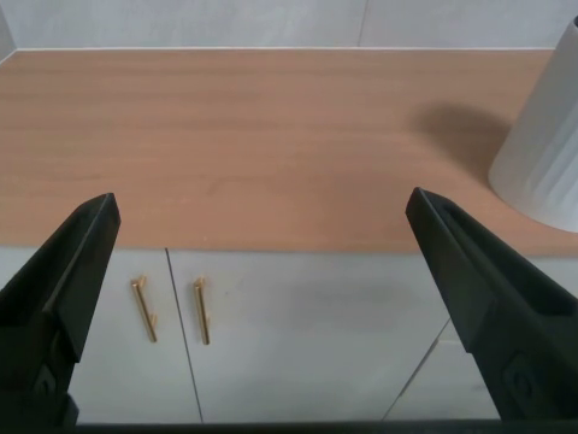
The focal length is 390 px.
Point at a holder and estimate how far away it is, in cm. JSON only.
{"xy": [562, 133], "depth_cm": 40.3}
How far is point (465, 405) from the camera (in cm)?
87.0
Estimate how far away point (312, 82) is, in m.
0.751
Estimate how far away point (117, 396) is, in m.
0.926
